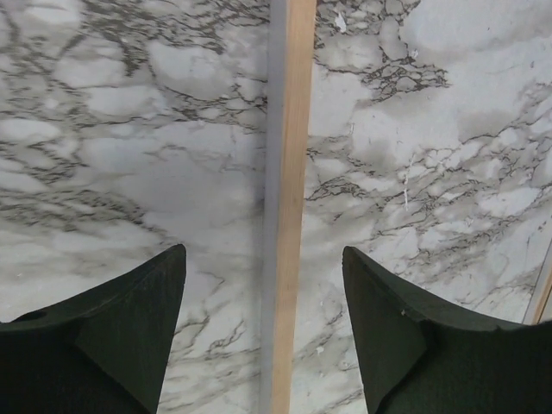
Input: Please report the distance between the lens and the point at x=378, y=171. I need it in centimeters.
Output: 22.3 cm
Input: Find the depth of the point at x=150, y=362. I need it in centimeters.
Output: 10.8 cm
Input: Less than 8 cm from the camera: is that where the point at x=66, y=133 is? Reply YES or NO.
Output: NO
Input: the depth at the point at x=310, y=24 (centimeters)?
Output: 16.0 cm
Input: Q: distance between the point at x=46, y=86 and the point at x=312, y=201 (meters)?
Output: 0.145 m
